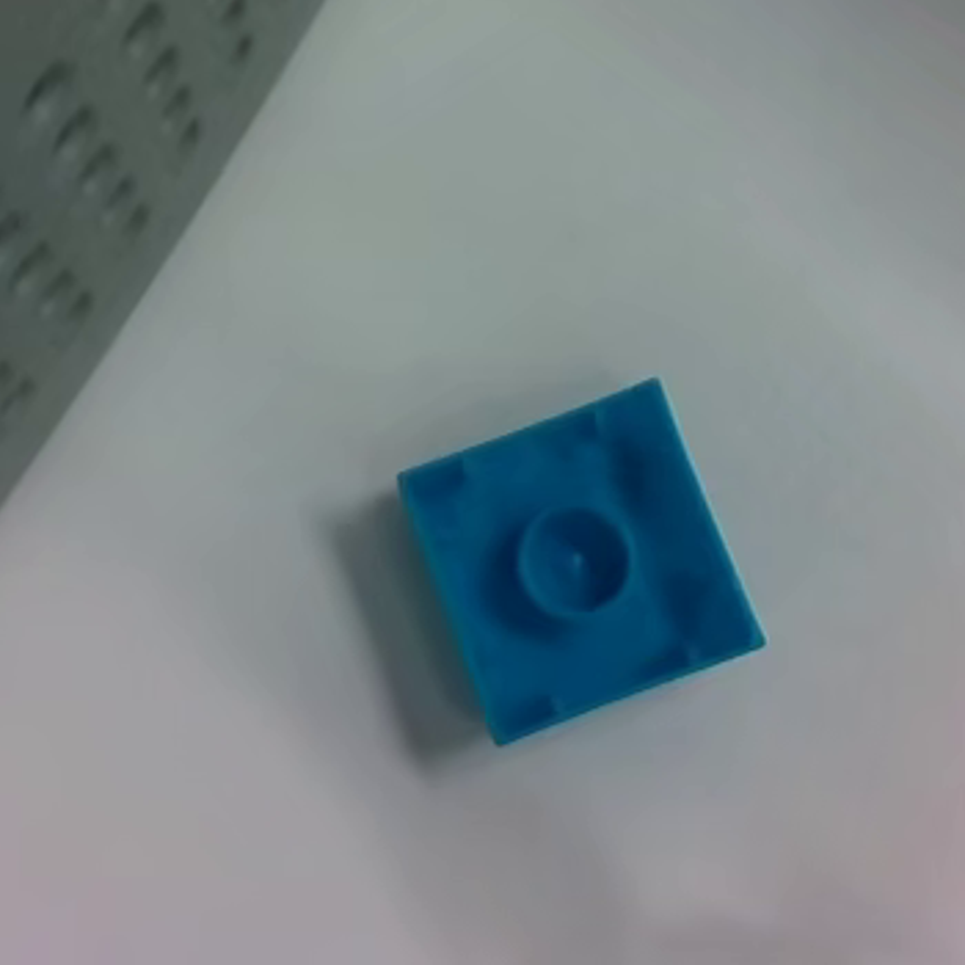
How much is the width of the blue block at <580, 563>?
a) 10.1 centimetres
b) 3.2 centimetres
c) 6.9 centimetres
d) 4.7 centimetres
b
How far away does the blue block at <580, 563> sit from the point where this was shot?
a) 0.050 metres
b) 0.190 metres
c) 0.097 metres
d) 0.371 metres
b
